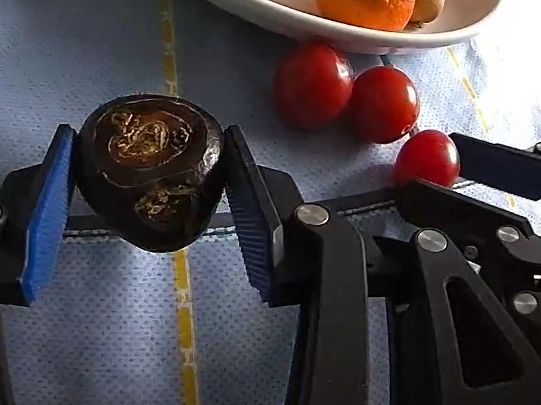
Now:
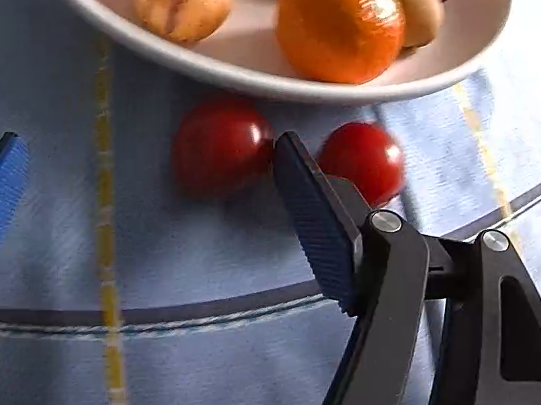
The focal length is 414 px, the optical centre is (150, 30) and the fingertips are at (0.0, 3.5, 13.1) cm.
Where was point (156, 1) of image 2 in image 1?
out of view
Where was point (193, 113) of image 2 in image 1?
[255, 47]
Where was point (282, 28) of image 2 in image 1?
out of view
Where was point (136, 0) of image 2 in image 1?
out of view
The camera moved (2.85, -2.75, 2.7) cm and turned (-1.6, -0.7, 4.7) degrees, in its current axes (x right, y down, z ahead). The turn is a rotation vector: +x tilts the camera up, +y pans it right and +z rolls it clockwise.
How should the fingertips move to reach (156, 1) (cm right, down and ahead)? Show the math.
Match in image 1: out of view, so can't triangulate
Depth by eye ≈ 14.6 cm
Right of the camera = (x - centre x) × depth / focal length = (156 - 150) × 14.6 / 414 = 0.2 cm
Down from the camera = (y - centre y) × depth / focal length = (1 - 30) × 14.6 / 414 = -1.0 cm
Offset = (right, down, depth) - fingertips = (0.2, -1.0, 14.6) - (0.0, 3.5, 13.1) = (0.2, -4.5, 1.5) cm
Would the fingertips close on that exact spot? no
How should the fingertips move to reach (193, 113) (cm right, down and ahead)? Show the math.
Match in image 1: (255, 47)
Lens distortion: small
Corrected for the turn = (255, 47) rotated by (1.6, 0.7, -4.7) degrees = (261, 27)
Shift in y = 27 - 113 = -86 px
Pixels from centre = 27 - 30 = -3 px
Depth = (focal length × move down - pixels from centre × move ahead) / shift = (414 × (-2.75) - (-3) × 2.7) / (-86) = (-1138.5 - (-8.1)) / (-86) = -1130.4 / (-86) = 13.1 cm
Right of the camera = (x - centre x) × depth / focal length = (193 - 150) × 13.1 / 414 = 1.4 cm
Down from the camera = (y - centre y) × depth / focal length = (113 - 30) × 13.1 / 414 = 2.6 cm
Offset = (right, down, depth) - fingertips = (1.4, 2.6, 13.1) - (0.0, 3.5, 13.1) = (1.4, -0.9, 0.0) cm
Would the fingertips close on that exact spot? yes
